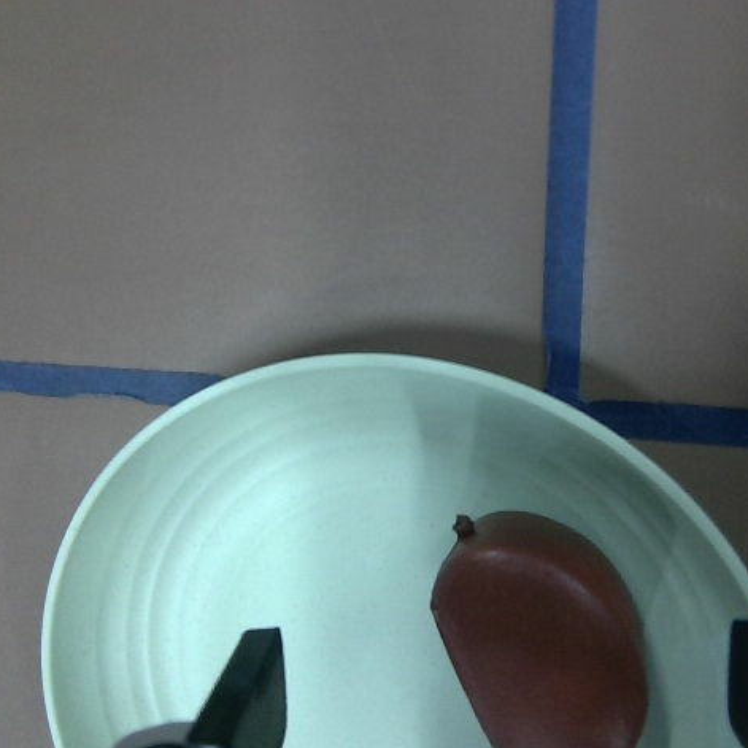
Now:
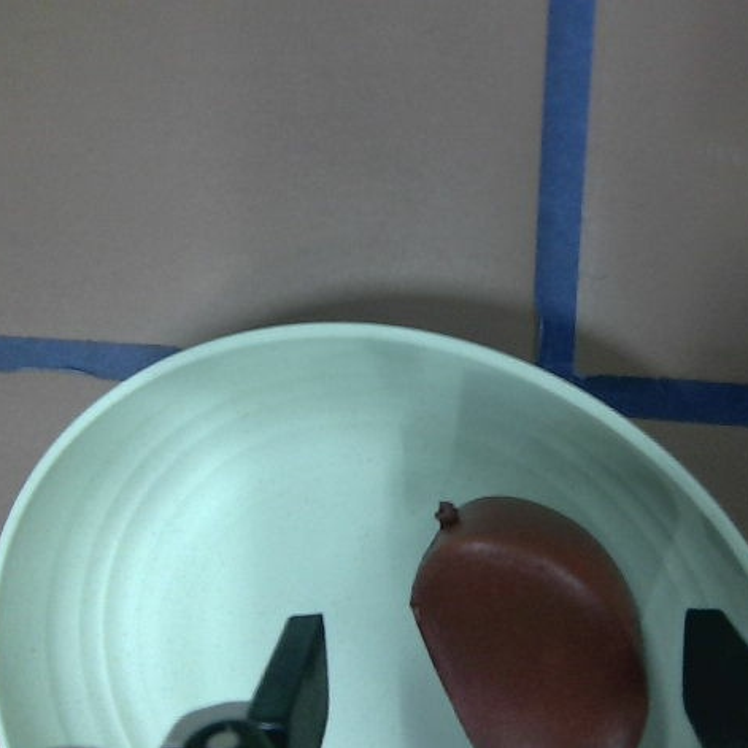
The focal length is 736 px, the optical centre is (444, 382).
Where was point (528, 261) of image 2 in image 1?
[536, 296]
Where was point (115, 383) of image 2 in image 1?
[163, 409]
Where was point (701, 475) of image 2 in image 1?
[697, 492]
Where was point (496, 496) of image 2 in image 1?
[508, 511]
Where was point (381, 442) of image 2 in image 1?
[404, 461]
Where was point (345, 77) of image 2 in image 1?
[371, 133]
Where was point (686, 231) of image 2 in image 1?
[680, 269]
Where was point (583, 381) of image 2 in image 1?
[587, 406]
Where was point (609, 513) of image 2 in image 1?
[612, 527]
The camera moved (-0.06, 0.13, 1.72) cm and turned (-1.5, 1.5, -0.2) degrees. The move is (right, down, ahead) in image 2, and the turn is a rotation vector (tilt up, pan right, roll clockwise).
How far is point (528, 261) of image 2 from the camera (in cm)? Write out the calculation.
Match in image 1: (536, 296)
Lens distortion: small
Corrected for the turn = (536, 296) rotated by (1.5, -1.5, 0.2) degrees = (517, 277)
Disparity in y = 277 − 261 = 16 px
Pixels from centre = 277 − 382 = -105 px
Depth = (focal length × move down − pixels from centre × move ahead) ÷ disparity = (736 × 0.13 − (-105) × 1.72) ÷ 16 = (95.68 − (-180.6)) ÷ 16 = 276.28 ÷ 16 = 17.3 cm
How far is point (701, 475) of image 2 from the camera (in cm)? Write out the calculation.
Match in image 1: (697, 492)
Lens distortion: small
Corrected for the turn = (697, 492) rotated by (1.5, -1.5, 0.2) degrees = (674, 472)
Disparity in x = 674 − 701 = -27 px
Pixels from centre = 674 − 444 = 230 px
Depth = (focal length × move right − pixels from centre × move ahead) ÷ disparity = (736 × (-0.06) − 230 × 1.72) ÷ (-27) = (-44.16 − 395.6) ÷ (-27) = -439.76 ÷ (-27) = 16.3 cm
